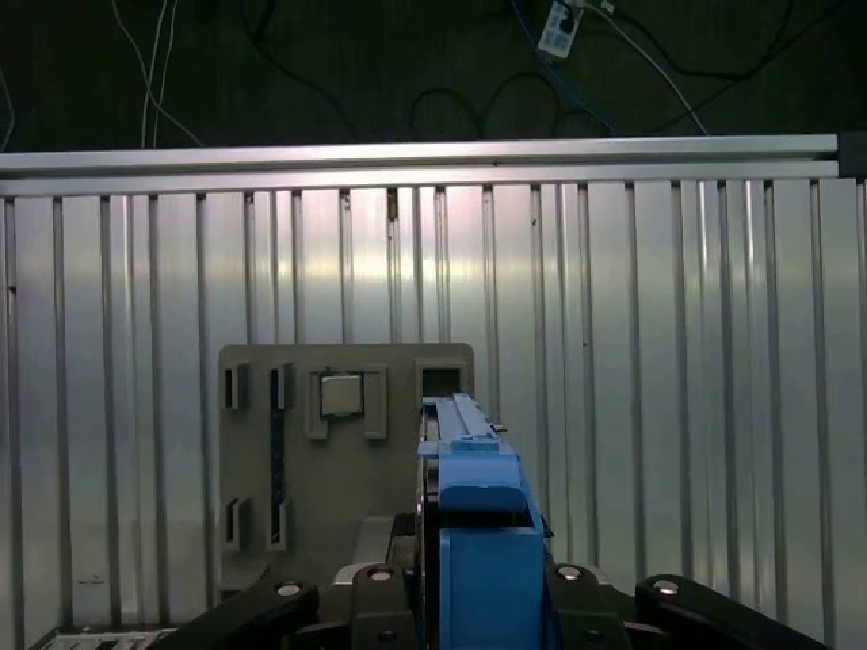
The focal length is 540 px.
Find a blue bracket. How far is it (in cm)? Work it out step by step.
Pixel: (492, 565)
Opposite edges: (443, 527), (540, 516)
Apparent size = √((540 − 443)² + (527 − 516)²) = 98 px
Physical size ≈ 2.1 cm
Distance = focal length × physical size / apparent size = 540 × 2.1 / 98 = 11.6 cm
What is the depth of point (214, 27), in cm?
128.9
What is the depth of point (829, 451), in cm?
45.2
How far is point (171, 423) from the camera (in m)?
0.446
